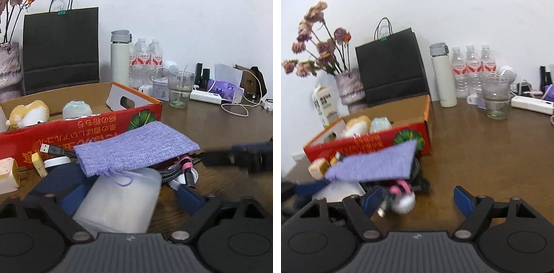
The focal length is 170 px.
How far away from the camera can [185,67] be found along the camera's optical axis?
2.679 ft

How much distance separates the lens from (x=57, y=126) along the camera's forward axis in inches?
8.53

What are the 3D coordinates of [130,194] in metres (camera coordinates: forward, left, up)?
(0.148, 0.005, -0.052)

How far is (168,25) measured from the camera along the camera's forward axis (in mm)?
666

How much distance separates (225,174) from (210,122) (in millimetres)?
218

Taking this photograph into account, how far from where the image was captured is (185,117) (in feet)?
1.44

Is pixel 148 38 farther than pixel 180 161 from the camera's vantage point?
Yes

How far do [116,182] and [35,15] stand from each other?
1.843ft

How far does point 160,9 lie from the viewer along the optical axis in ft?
2.02

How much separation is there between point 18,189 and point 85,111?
186 mm

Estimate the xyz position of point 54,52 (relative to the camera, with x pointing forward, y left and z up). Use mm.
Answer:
(445, 258, 270)

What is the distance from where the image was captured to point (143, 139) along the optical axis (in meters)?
0.22

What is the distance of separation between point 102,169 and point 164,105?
40.0cm

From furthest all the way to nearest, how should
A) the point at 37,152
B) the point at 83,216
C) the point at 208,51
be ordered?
1. the point at 208,51
2. the point at 37,152
3. the point at 83,216

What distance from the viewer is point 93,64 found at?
1.694ft

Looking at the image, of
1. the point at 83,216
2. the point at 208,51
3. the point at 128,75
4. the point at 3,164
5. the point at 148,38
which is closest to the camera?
the point at 83,216

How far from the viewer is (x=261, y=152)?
0.10m

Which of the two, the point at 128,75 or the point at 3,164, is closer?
the point at 3,164

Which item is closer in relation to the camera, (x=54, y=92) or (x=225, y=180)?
(x=225, y=180)

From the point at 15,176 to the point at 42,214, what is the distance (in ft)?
0.51

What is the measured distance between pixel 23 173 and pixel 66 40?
434mm

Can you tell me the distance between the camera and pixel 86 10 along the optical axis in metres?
0.42

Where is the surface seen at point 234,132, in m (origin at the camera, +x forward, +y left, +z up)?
(0.376, -0.245, 0.012)
